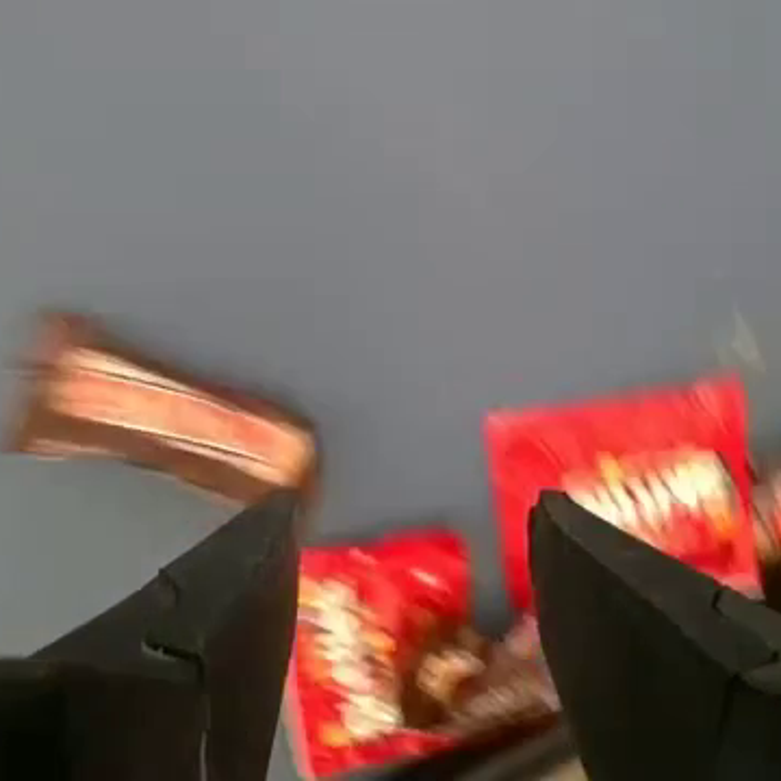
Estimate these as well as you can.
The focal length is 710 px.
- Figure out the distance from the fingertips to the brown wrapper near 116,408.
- ~5.1 in.
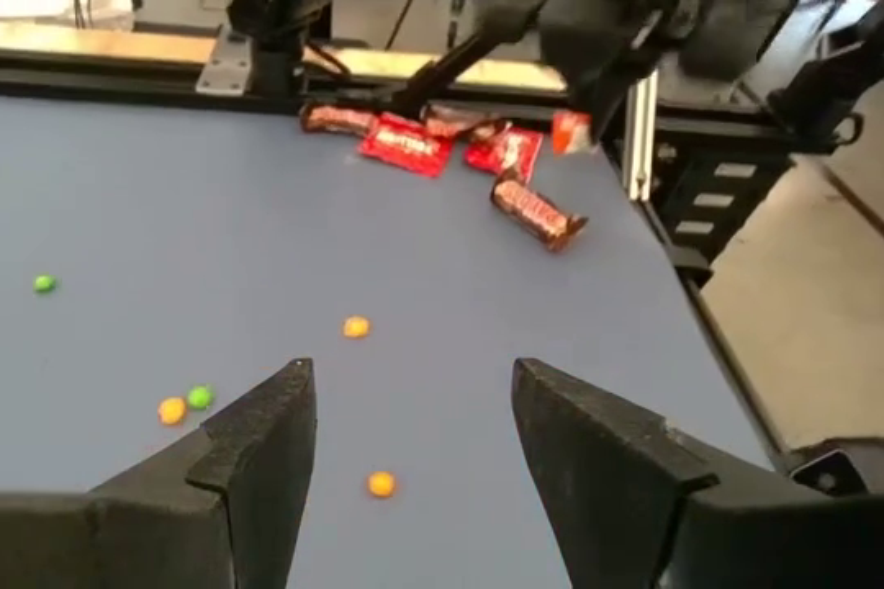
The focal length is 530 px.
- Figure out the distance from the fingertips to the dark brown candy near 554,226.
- ~14.9 in.
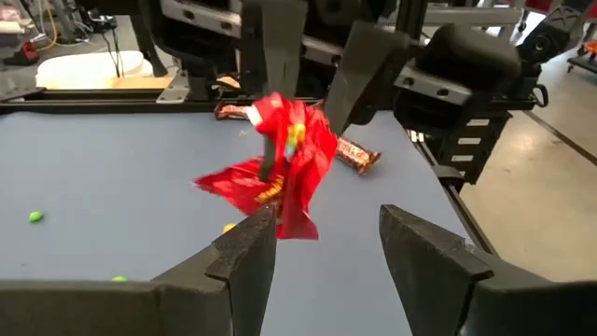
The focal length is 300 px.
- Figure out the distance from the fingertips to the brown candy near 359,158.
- ~12.5 in.
